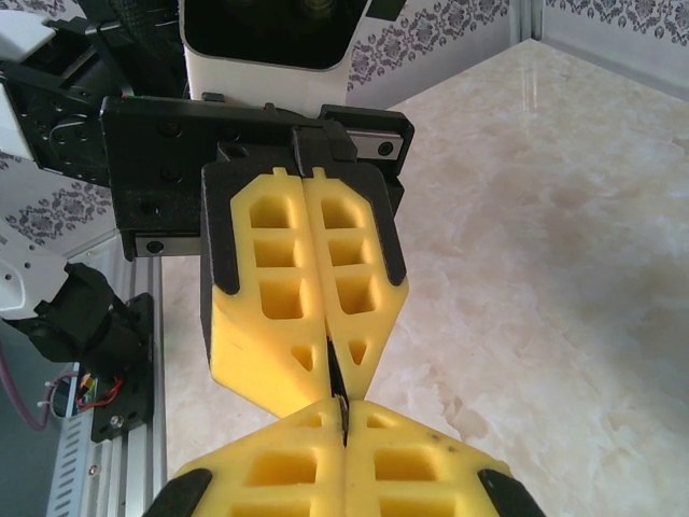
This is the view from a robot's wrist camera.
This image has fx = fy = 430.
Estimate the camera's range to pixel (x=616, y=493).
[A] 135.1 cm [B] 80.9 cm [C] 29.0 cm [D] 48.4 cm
C
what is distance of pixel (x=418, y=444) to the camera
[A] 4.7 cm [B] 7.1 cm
B
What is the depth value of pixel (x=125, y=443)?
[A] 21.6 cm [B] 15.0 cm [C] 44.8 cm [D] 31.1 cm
C
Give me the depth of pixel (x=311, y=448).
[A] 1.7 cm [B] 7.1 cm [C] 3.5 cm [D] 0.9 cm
B
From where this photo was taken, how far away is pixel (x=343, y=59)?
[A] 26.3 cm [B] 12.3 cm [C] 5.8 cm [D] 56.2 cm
B
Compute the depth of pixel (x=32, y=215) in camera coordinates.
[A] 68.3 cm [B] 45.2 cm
A
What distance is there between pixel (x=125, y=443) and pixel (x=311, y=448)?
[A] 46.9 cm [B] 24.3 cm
A
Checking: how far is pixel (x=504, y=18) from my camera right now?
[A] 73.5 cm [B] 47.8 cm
A
